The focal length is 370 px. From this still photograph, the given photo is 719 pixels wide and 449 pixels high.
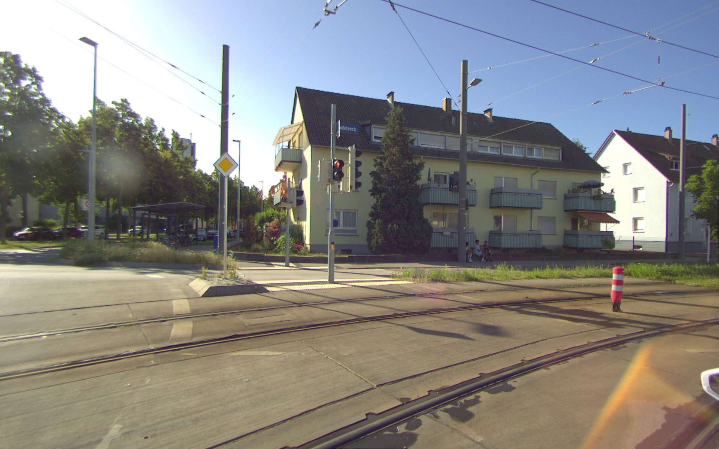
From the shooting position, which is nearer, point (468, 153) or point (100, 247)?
point (100, 247)

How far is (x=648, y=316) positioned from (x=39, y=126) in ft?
117

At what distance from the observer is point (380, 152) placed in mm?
20246

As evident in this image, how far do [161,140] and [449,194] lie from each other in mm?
35573

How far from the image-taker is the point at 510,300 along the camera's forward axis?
7550mm

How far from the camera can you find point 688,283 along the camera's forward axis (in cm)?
1053

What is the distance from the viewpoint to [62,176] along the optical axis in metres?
30.2

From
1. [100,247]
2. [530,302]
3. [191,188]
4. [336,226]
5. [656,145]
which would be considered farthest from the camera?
[191,188]

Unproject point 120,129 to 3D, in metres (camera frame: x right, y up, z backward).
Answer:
(-23.06, 9.00, -35.17)

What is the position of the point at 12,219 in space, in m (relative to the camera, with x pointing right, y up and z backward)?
(-49.60, 1.01, -52.29)

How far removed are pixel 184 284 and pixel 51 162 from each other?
29735 mm

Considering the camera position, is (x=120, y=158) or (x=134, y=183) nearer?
(x=120, y=158)

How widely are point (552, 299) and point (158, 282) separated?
28.2 feet

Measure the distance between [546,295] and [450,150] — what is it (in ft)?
63.2

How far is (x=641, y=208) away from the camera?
35.1 m

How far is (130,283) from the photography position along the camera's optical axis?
809 centimetres

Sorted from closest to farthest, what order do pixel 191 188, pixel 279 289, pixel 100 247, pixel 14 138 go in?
pixel 279 289, pixel 100 247, pixel 14 138, pixel 191 188

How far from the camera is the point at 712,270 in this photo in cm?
1301

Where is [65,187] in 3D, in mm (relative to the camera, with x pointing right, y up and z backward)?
(-27267, 3550, -33922)

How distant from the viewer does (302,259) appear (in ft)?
55.7

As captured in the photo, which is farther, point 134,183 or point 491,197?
point 134,183

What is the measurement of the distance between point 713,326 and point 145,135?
41514 millimetres

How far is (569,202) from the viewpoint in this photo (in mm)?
28936
